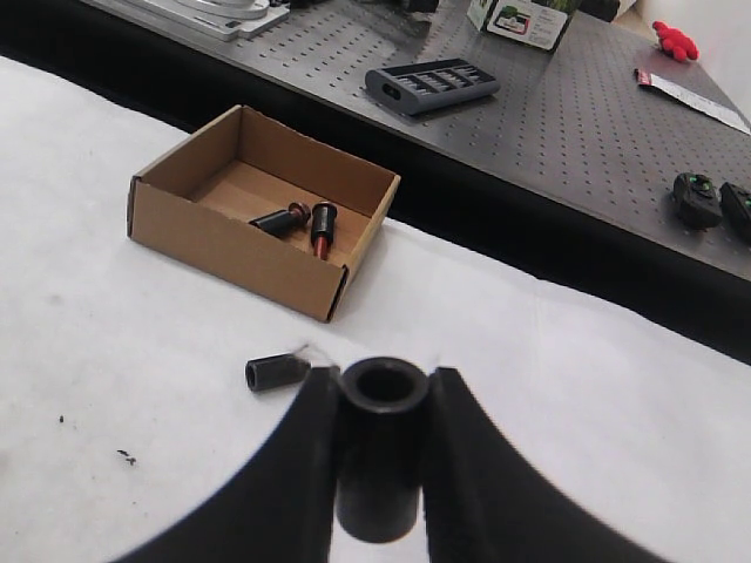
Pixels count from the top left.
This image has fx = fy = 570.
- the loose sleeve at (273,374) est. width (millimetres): 19
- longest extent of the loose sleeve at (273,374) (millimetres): 38
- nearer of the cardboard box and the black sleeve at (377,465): black sleeve
